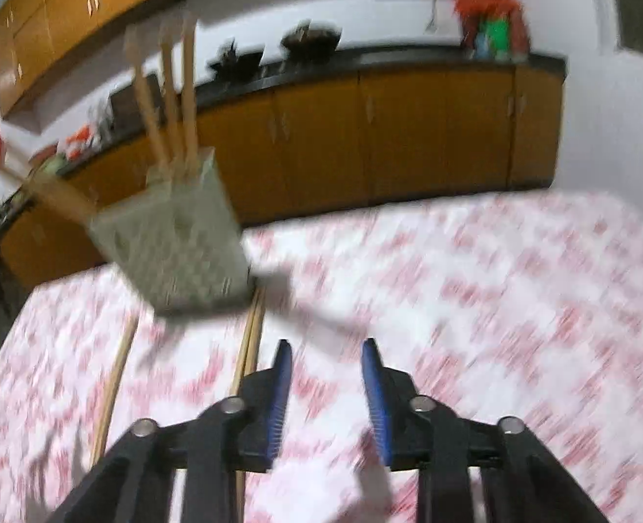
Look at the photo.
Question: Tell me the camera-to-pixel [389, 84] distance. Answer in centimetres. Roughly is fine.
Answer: 115

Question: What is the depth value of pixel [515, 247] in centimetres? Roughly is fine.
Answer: 30

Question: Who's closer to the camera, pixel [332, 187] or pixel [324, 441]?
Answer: pixel [324, 441]

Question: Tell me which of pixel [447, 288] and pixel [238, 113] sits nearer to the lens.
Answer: pixel [447, 288]

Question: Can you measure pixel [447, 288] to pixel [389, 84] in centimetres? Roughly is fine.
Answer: 121

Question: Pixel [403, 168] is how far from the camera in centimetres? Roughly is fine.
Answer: 141

